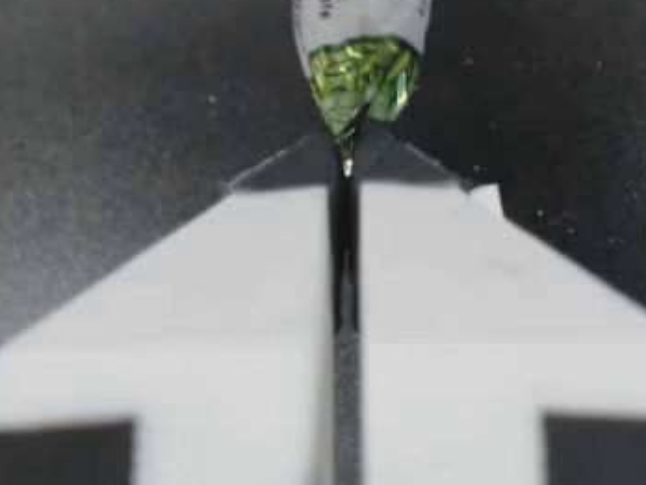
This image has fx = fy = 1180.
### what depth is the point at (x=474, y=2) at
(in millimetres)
396

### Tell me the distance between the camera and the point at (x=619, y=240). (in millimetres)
351

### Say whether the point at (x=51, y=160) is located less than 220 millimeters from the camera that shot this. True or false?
false

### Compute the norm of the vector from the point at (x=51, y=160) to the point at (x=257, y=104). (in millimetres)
75

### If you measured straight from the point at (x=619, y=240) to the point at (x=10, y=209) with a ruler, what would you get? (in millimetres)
203

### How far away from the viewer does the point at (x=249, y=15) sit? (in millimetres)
415

